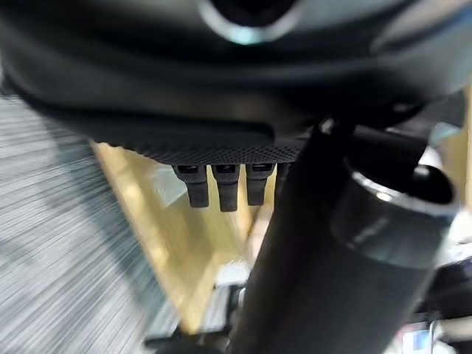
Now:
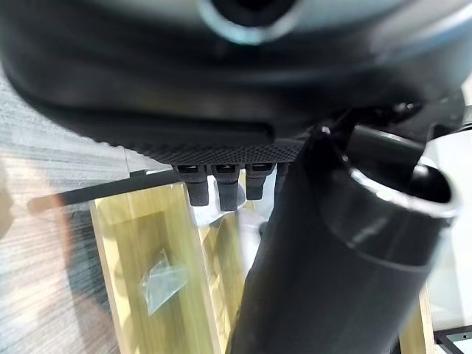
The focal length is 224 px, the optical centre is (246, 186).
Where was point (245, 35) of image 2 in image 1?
moved
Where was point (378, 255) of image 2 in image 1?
on the gripper
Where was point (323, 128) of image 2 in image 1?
on the gripper
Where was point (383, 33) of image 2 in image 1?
moved
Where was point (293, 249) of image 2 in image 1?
on the gripper
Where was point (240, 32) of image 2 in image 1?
moved
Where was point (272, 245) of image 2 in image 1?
on the gripper
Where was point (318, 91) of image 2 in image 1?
on the gripper
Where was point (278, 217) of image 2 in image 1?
on the gripper
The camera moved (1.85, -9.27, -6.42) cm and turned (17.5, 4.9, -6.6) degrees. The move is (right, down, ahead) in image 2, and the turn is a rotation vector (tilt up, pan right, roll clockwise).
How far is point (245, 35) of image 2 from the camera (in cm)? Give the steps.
Match in image 1: it moved, so can't triangulate
Depth by eye ≈ 4.5 cm
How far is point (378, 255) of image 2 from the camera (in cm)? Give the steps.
Match in image 1: it moves with the camera, so can't triangulate
Depth by eye ≈ 5.6 cm
